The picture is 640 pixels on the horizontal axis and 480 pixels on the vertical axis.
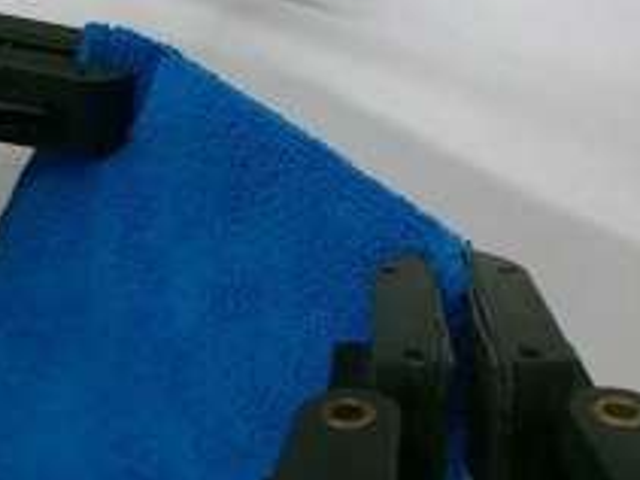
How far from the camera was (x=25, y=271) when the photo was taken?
20.2cm

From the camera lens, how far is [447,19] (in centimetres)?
20.1

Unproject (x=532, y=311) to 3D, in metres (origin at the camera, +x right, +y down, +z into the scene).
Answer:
(0.028, 0.009, 0.083)

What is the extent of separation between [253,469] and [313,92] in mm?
120

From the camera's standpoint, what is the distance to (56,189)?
20.0cm

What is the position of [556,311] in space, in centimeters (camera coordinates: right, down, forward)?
(5.2, 1.6, 14.0)

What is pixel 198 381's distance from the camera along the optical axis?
160 mm

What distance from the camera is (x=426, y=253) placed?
0.109 metres

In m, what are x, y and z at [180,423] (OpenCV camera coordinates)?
(-0.032, 0.043, 0.157)

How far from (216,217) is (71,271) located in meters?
0.054

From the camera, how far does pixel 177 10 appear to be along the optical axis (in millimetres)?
270

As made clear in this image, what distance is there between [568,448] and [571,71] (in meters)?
0.133

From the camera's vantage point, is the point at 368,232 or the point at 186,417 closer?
the point at 368,232

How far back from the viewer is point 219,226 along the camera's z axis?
16.7cm

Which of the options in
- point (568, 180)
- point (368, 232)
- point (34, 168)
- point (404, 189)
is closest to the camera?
point (368, 232)

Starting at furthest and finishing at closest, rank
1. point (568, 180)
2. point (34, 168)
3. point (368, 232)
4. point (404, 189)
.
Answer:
1. point (34, 168)
2. point (404, 189)
3. point (568, 180)
4. point (368, 232)

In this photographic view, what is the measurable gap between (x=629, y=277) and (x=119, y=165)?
13.5 centimetres

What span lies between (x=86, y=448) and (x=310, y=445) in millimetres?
125

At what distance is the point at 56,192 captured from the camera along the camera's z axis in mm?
200

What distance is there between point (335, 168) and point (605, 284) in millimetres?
64

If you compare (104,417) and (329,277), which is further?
(104,417)

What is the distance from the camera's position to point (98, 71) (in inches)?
6.83

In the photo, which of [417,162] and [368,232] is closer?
[368,232]
